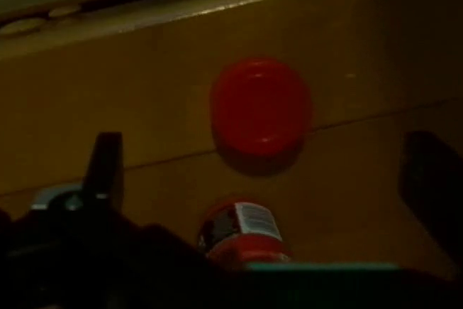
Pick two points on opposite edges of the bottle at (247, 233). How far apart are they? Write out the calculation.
Physical size: about 4.6 cm
Opposite edges: (197, 240), (278, 229)
Apparent size = sqrt((278 - 197)^2 + (240 - 229)^2) = 82 px
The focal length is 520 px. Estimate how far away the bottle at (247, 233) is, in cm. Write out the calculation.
Depth = focal length * physical size / apparent size = 520 * 4.6 / 82 = 29.2 cm
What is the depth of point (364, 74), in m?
0.294
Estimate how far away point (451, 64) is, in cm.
29.3
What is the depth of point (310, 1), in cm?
28.3
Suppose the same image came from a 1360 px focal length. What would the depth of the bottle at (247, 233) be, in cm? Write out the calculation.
Depth = focal length * physical size / apparent size = 1360 * 4.6 / 82 = 76.3 cm
